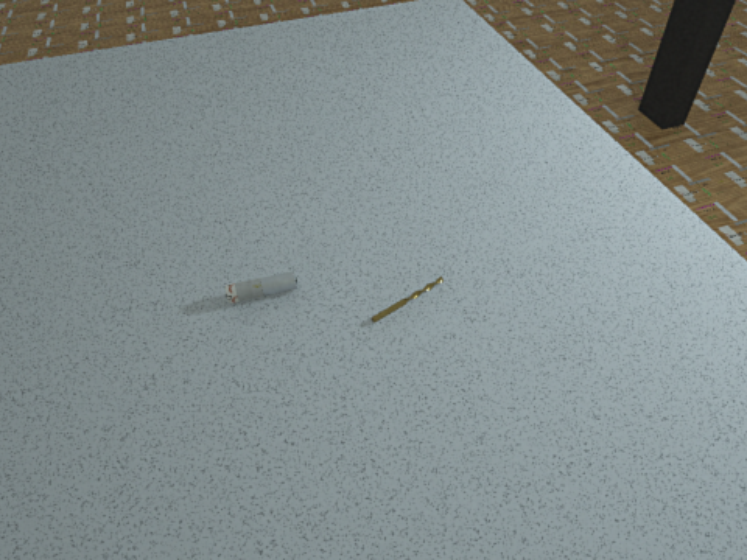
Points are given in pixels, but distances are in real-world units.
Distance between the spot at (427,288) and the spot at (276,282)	0.146 m
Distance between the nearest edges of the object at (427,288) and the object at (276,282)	0.082 m
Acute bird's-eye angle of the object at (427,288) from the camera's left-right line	34°
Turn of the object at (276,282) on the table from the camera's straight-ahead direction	82°
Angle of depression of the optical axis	48°
